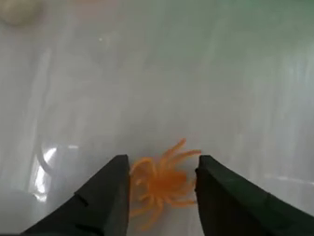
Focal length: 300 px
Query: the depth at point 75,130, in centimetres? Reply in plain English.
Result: It's roughly 10.9 centimetres from the lens.
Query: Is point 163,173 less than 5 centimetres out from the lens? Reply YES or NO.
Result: NO
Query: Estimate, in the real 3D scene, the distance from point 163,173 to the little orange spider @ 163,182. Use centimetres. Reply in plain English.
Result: roughly 0.3 centimetres
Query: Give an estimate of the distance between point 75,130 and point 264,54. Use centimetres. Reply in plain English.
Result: I get 8.2 centimetres.
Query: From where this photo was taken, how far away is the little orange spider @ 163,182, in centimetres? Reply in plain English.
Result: 11.1 centimetres from the camera.
